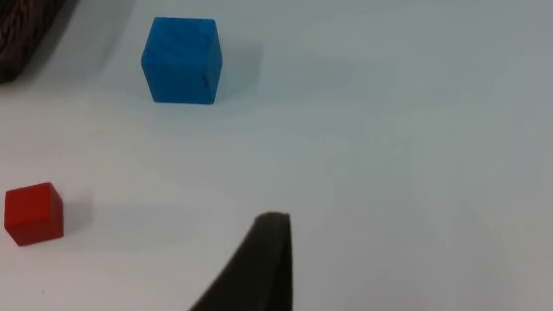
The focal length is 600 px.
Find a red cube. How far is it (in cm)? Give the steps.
Location: (33, 214)
Endpoints: (27, 187), (39, 241)
Size in pixels = sqrt((39 - 27)^2 + (241 - 187)^2) = 55 px
True size: about 3.8 cm
Depth = focal length * true size / size in pixels = 600 * 3.8 / 55 = 41.5 cm
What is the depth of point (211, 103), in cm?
49.6
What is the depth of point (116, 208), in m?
0.435
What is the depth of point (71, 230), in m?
0.424
